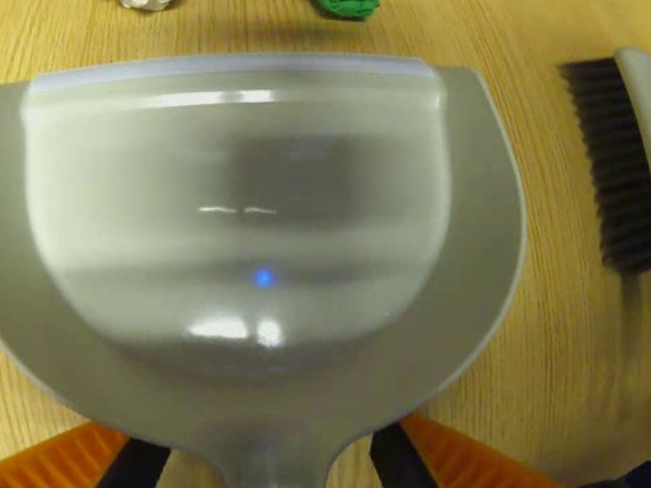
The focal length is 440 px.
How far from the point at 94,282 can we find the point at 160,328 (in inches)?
1.25

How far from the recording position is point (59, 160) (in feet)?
0.452

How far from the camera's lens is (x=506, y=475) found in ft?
0.314

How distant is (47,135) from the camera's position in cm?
13.6

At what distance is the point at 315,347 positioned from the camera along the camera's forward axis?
5.96 inches

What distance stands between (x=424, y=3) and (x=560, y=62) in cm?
10.3

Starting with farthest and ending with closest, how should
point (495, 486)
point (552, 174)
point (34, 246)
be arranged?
point (552, 174)
point (34, 246)
point (495, 486)

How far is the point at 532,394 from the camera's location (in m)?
0.189

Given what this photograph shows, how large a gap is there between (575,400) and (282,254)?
189mm

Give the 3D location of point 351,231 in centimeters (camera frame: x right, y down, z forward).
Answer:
(1.0, -0.5, 16.1)

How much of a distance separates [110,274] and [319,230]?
80 millimetres

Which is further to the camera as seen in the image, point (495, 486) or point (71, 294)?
point (71, 294)

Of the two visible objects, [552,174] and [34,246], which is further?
[552,174]

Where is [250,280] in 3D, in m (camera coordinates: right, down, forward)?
(-0.027, 0.015, 0.152)

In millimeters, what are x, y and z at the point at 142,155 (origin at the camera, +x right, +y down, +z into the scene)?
(-68, -38, 145)

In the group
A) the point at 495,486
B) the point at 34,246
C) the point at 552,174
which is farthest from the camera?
the point at 552,174

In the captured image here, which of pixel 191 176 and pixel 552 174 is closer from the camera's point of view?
pixel 191 176

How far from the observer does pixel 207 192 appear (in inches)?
5.98

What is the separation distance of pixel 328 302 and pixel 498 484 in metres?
0.094

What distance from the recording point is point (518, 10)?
0.762ft

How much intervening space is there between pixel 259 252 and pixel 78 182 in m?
0.076

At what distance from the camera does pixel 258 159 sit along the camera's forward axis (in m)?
0.155

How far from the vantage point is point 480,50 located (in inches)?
8.45
